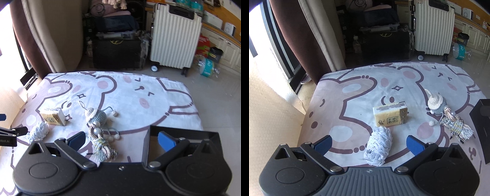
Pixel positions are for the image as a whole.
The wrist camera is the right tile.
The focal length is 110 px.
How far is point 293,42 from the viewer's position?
264mm

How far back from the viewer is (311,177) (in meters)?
0.05

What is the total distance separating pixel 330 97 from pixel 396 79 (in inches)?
9.20

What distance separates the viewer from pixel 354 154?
0.23m

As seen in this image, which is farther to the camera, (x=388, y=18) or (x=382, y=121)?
(x=388, y=18)

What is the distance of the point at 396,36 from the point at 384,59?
0.608 ft

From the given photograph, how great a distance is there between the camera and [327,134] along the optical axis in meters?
0.28

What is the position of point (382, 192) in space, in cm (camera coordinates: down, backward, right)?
(3.9, -4.3, 0.7)

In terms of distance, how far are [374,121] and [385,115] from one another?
56 mm

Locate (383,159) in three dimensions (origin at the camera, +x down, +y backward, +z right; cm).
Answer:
(9.3, -19.6, 2.7)

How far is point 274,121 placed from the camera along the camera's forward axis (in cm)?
21.5

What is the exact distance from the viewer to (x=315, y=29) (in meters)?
0.27

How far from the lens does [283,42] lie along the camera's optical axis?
0.34 m

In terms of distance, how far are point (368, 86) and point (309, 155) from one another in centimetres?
32.4

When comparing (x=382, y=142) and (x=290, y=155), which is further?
(x=382, y=142)

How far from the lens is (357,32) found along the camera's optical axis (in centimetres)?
65.1

